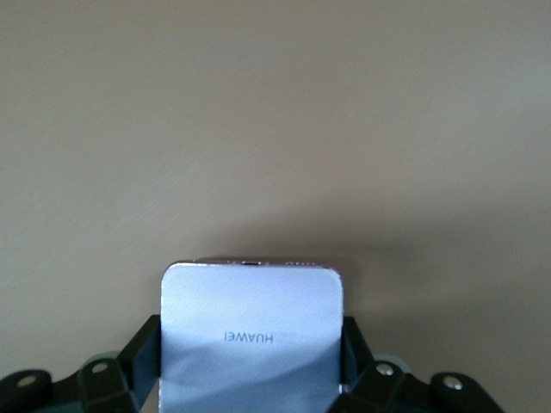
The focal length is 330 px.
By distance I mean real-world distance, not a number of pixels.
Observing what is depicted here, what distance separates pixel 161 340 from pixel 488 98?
0.622ft

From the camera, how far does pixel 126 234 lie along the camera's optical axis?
0.532 feet

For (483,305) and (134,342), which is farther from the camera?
(483,305)

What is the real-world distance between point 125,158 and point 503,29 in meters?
0.201

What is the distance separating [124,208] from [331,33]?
135 millimetres

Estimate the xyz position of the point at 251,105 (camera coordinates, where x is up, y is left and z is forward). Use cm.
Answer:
(5.1, 1.3, 16.5)

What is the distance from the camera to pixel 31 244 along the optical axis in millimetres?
162

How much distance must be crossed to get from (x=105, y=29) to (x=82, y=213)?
94 mm

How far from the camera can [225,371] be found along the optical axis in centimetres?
13.1

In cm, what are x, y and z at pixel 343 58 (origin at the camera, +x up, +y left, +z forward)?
(7.5, -3.3, 16.6)

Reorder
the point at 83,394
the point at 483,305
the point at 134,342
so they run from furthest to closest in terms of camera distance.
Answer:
the point at 483,305 → the point at 134,342 → the point at 83,394

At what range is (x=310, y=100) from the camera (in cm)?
16.5

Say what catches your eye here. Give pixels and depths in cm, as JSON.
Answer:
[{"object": "lavender phone", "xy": [251, 341], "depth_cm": 13.1}]

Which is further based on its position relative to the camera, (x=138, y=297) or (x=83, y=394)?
(x=138, y=297)

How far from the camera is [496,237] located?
0.162 m

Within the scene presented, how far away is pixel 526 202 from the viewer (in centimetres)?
16.2

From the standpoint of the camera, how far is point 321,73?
16.6 cm

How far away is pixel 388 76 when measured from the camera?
0.544 ft
